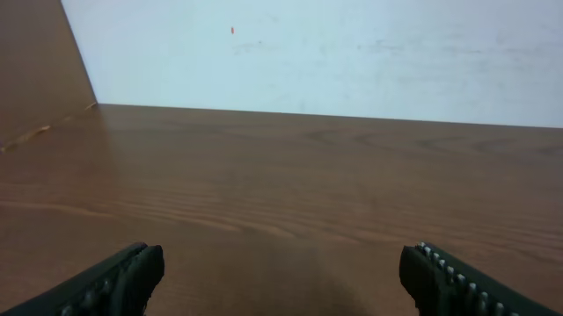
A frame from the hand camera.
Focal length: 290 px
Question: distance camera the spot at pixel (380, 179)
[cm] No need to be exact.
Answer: About 41cm.

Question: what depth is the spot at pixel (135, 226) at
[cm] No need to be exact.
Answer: About 34cm.

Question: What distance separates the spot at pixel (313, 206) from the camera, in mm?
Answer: About 364mm.

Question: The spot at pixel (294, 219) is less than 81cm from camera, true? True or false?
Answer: True.

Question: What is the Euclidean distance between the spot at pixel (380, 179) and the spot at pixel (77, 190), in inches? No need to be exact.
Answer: About 17in.

